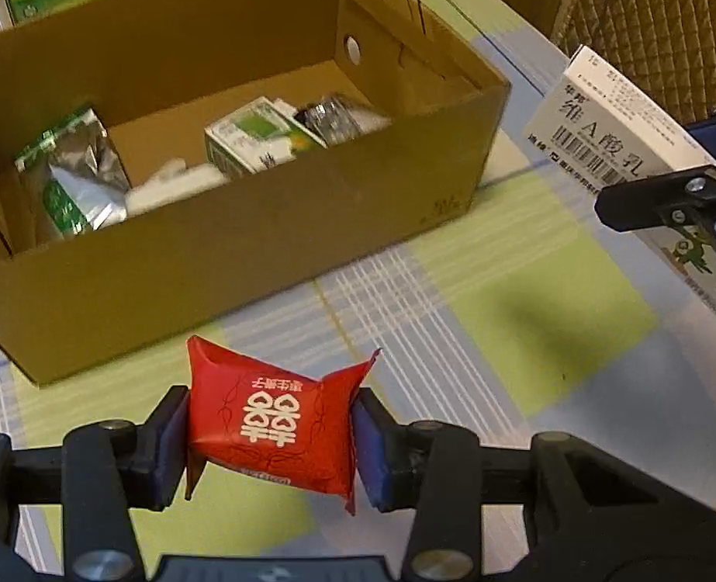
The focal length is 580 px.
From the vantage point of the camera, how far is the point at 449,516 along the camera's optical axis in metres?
0.075

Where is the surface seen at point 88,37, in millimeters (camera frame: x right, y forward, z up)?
(-192, 359, 185)

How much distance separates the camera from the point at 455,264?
0.411 meters

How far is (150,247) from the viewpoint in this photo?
10.65 inches

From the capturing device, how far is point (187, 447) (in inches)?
5.12

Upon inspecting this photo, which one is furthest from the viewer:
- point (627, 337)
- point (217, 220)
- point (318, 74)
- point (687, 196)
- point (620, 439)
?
point (318, 74)

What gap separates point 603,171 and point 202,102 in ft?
1.201

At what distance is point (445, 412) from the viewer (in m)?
0.350

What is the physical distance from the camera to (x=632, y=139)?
18.1 cm

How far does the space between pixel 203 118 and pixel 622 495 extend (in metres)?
0.446

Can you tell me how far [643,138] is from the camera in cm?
17.9

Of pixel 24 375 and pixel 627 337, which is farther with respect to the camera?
pixel 627 337

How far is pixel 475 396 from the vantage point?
1.175ft

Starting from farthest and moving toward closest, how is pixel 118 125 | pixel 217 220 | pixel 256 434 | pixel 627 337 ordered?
pixel 118 125 > pixel 627 337 > pixel 217 220 > pixel 256 434

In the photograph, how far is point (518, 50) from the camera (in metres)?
0.560

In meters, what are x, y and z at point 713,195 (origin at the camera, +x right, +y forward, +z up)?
(0.111, 0.153, 0.027)

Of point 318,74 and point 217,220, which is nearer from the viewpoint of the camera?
point 217,220

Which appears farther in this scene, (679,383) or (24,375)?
(679,383)

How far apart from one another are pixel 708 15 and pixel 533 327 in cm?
70.1

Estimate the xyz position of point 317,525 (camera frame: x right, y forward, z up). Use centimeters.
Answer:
(-1.9, 30.5, -13.1)

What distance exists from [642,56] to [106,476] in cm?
102.9

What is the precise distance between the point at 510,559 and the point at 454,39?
12.52 inches

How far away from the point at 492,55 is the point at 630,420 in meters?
0.380
